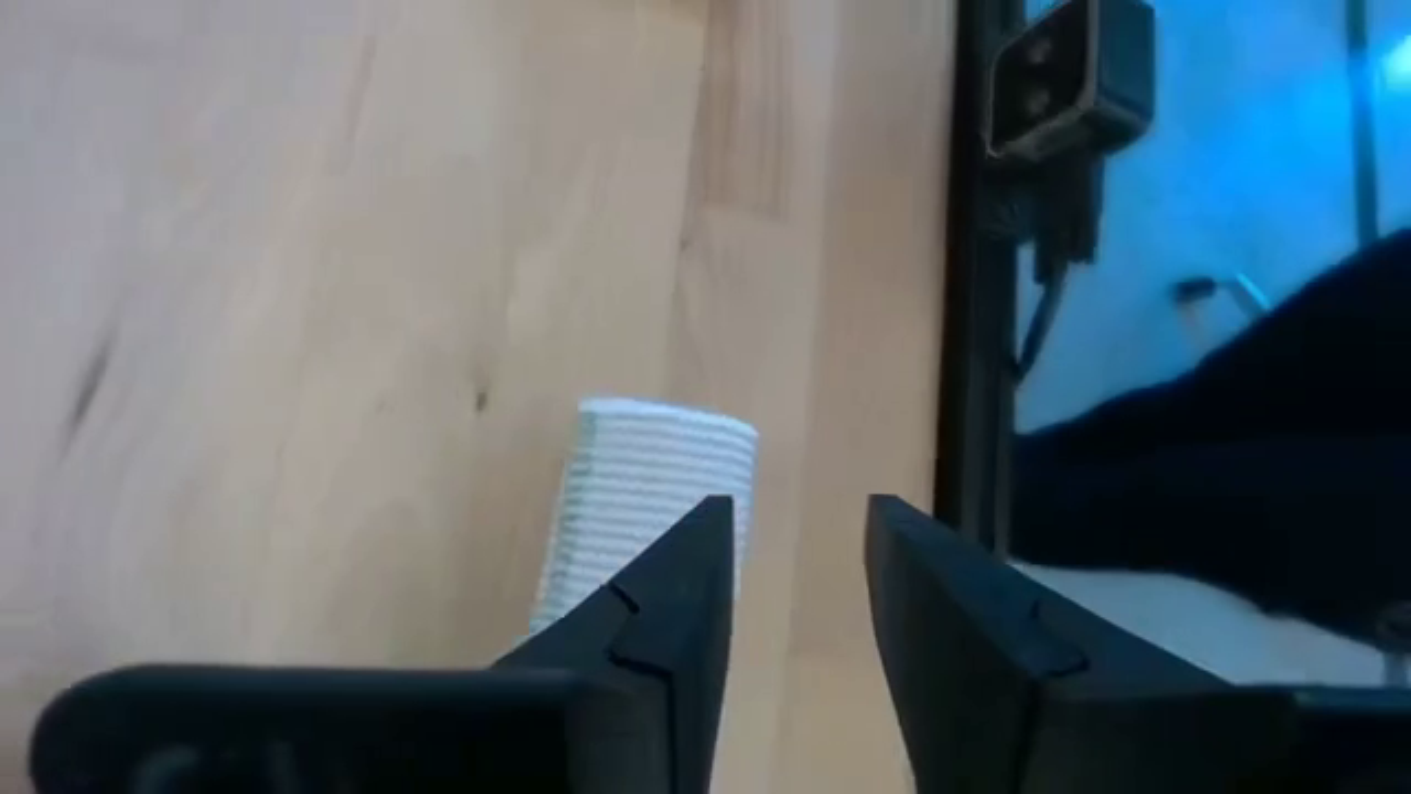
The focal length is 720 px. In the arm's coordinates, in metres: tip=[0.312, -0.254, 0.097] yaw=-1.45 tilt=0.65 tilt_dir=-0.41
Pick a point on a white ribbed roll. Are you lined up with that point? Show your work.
White ribbed roll: at (640, 497)
Where the gripper would land if it went straight down: (625, 537)
Offset right in the image ≈ -0.006 m, ignoring height (the point only appears right of the landing spot because of the viewpoint)
Offset up in the image ≈ 0.008 m
Image right, in the arm's axes = (cos(yaw), sin(yaw)) = (cos(-1.45), sin(-1.45)) = (0.121, -0.993)
Image up, in the arm's axes = (-sin(yaw), cos(yaw)) = (0.993, 0.121)
Move = offset right · image right + offset up · image up = -0.006 · (0.121, -0.993) + 0.008 · (0.993, 0.121) = (0.007, 0.007) m
Goal = tip + move = (0.312, -0.254) + (0.007, 0.007) = (0.319, -0.247) m
Length of the move = √(0.007² + 0.007²) = 0.010 m
Lined up (within 0.02 m)? 0.010 < 0.02, so yes
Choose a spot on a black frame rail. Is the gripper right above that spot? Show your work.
Black frame rail: at (984, 331)
Where the gripper would land if it went straight down: (625, 537)
Offset right in the image ≈ 0.120 m
Offset up in the image ≈ 0.068 m
Image right, in the arm's axes = (cos(yaw), sin(yaw)) = (cos(-1.45), sin(-1.45)) = (0.121, -0.993)
Image up, in the arm's axes = (-sin(yaw), cos(yaw)) = (0.993, 0.121)
Move = offset right · image right + offset up · image up = 0.120 · (0.121, -0.993) + 0.068 · (0.993, 0.121) = (0.082, -0.111) m
Goal = tip + move = (0.312, -0.254) + (0.082, -0.111) = (0.394, -0.365) m
Length of the move = √(0.082² + (-0.111)²) = 0.138 m
Lined up (within 0.02 m)? 0.138 ≥ 0.02, so no
